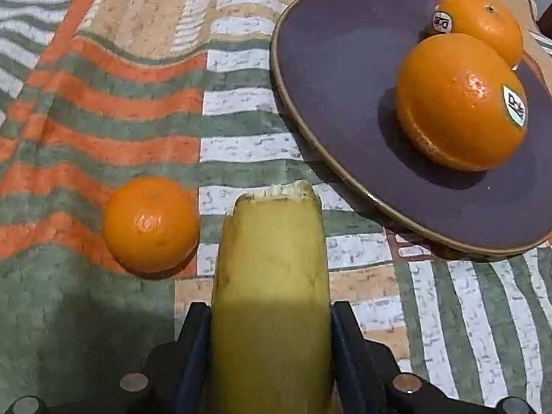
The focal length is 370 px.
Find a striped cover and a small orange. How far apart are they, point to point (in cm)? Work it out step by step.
Striped cover: pixel (84, 44), depth ≈ 15.0 cm
Small orange: pixel (152, 224), depth ≈ 11.7 cm
Offset in the image plane ≈ 10.1 cm
Depth offset = 15.0 − 11.7 = 3.3 cm
Distance = √(offset in the image plane² + depth offset²) = √(10.1² + 3.3²) = 10.6 cm
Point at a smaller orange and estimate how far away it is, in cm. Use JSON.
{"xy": [474, 14], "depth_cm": 17.1}
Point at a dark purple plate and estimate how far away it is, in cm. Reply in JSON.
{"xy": [340, 42], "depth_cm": 18.7}
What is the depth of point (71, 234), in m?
0.114
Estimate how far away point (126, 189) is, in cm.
12.0
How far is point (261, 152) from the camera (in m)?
0.157
